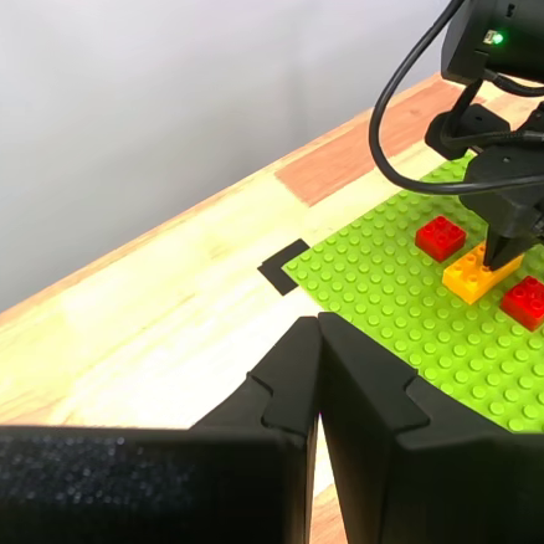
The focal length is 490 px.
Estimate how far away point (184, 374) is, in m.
0.415
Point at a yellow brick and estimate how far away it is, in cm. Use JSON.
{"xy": [466, 277], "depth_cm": 41.2}
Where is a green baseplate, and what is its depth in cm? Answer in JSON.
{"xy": [538, 381], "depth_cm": 36.2}
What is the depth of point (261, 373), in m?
0.073
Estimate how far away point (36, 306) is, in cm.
49.3
